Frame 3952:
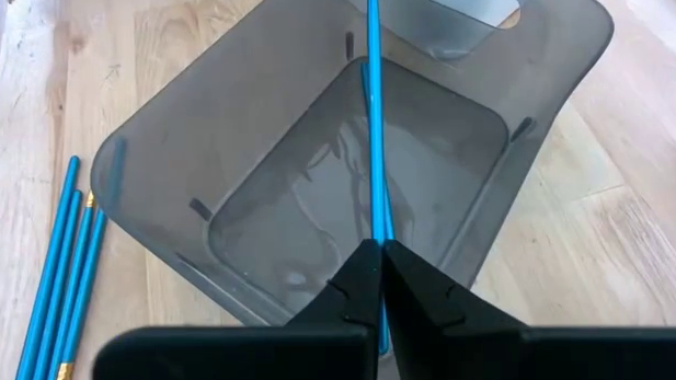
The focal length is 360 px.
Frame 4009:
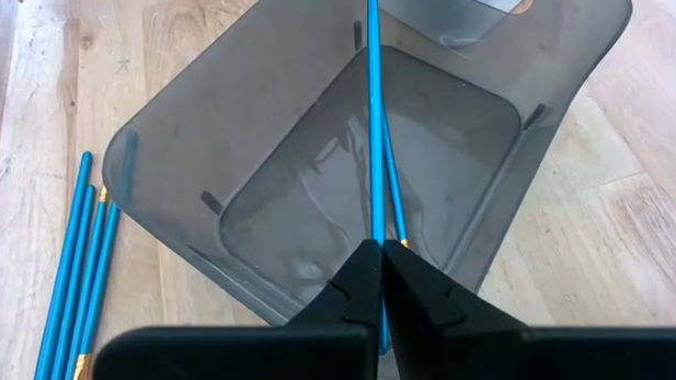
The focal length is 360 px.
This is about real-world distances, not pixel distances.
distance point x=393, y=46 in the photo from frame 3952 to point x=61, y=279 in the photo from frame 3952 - 10 inches.
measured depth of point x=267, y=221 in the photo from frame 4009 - 8 inches.
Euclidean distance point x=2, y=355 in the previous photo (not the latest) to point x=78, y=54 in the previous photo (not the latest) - 8 inches.
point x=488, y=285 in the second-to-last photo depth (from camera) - 7 inches.
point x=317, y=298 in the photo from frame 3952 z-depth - 3 inches.
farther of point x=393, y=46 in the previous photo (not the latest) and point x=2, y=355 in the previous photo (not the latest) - Point x=393, y=46 in the previous photo (not the latest).
